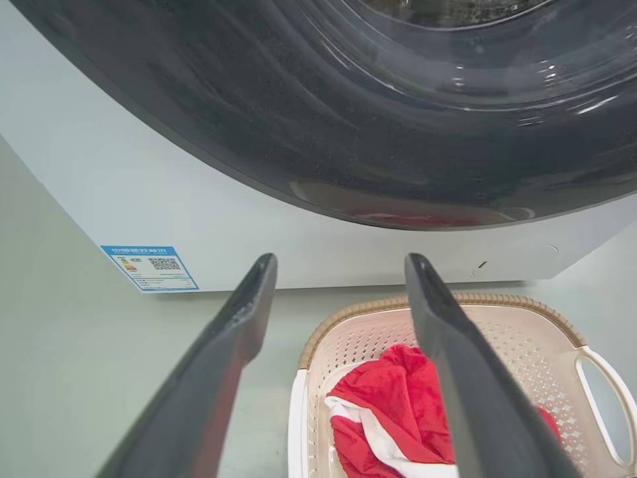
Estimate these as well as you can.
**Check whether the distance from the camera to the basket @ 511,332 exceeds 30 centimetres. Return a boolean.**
true

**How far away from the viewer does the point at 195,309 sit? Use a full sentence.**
The estimated depth of the point at 195,309 from the camera is 44.2 centimetres.

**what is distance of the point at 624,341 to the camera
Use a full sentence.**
The point at 624,341 lies at roughly 50.3 centimetres from the camera.

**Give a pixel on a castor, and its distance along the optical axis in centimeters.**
There isn't a castor in this view.

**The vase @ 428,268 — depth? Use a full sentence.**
I'd need a view that shows the vase, and this one doesn't.

